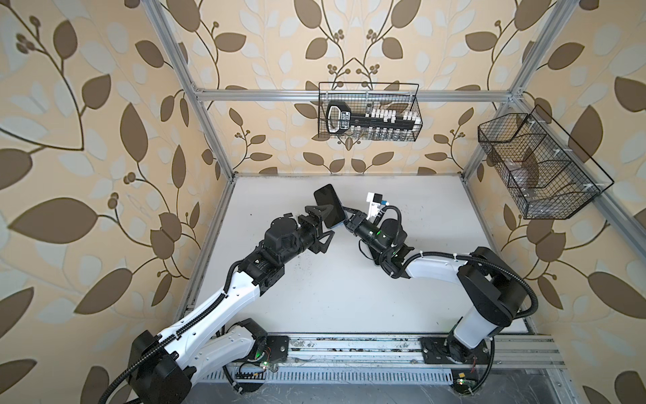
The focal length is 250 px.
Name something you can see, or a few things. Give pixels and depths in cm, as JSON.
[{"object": "black tool with white bits", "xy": [376, 123], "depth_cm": 83.9}]
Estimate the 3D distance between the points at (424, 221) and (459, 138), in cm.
39.9
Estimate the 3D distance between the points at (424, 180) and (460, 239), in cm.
33.2
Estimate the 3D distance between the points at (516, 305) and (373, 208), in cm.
40.7
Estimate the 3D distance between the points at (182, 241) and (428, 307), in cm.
89.5
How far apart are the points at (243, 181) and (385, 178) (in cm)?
70.5
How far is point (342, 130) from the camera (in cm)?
89.4
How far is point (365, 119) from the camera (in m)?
0.839
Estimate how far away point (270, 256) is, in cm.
57.8
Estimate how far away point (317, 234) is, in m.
0.643
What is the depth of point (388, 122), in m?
0.830
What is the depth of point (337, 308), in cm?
83.6
